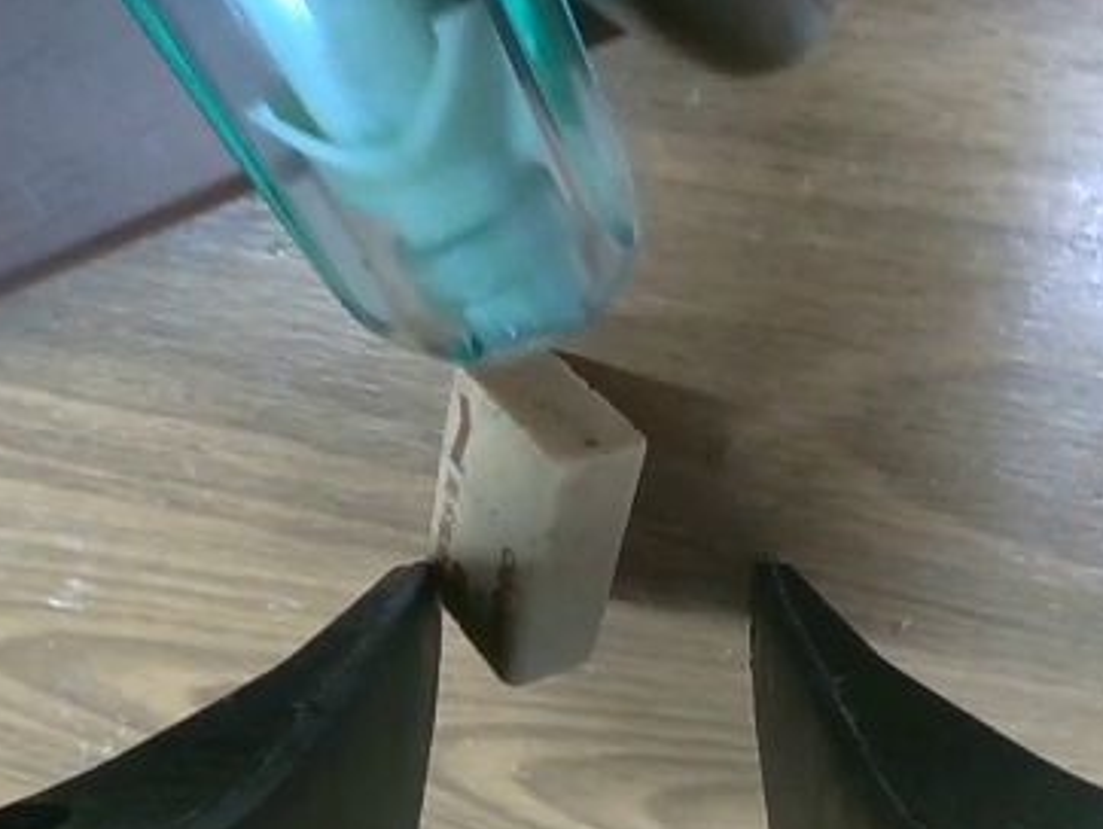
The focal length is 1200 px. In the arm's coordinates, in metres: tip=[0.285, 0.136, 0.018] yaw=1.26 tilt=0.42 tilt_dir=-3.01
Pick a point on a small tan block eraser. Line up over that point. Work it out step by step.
Small tan block eraser: pixel (537, 492)
Spot straight below the gripper: (593, 594)
Error right in the picture ~ -0.002 m
Error up in the picture ~ 0.022 m
Picture right, in the arm's axes = (cos(yaw), sin(yaw)) = (cos(1.26), sin(1.26)) = (0.306, 0.952)
Picture up, in the arm's axes = (-sin(yaw), cos(yaw)) = (-0.952, 0.306)
Move = error right * picture right + error up * picture up = -0.002 * (0.306, 0.952) + 0.022 * (-0.952, 0.306) = (-0.022, 0.005) m
Goal = tip + move = (0.285, 0.136) + (-0.022, 0.005) = (0.263, 0.141) m
Length of the move = sqrt((-0.022)**2 + 0.005**2) = 0.023 m
Already lined up (within 0.02 m)? 0.023 >= 0.02, so no
